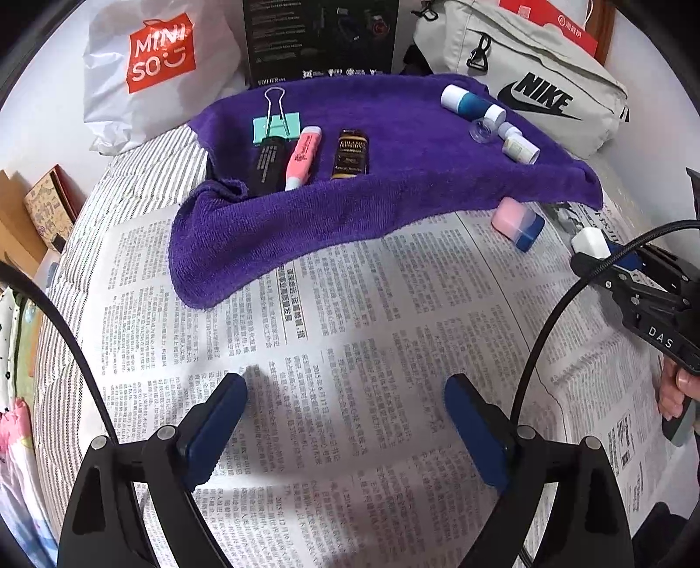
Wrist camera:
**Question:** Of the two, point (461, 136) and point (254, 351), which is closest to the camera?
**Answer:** Point (254, 351).

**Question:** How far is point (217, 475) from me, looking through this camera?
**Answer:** 9.0 cm.

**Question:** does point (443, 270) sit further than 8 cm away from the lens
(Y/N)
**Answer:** Y.

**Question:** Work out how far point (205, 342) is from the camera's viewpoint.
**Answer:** 12.2 cm.

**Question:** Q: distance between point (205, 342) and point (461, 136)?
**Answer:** 28.4 cm.

